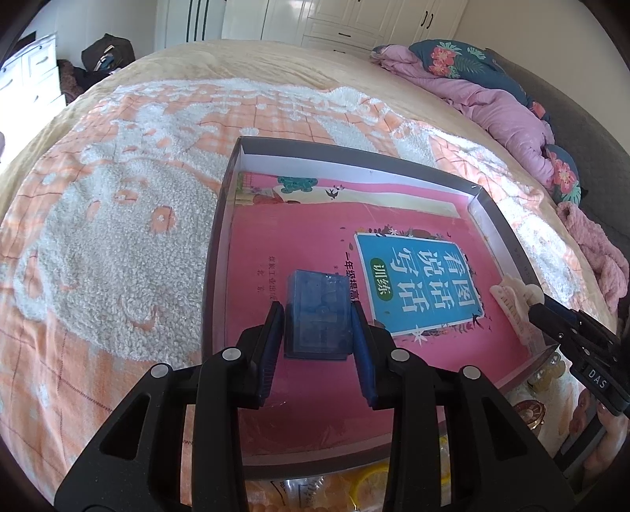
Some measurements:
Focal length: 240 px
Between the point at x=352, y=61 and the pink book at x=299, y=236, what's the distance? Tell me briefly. Roughly 130.0 centimetres.
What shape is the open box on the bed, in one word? Rectangular
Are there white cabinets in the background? Yes, along the back
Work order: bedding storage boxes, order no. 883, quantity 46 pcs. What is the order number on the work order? The order number is 883.
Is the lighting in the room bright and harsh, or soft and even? Soft and even
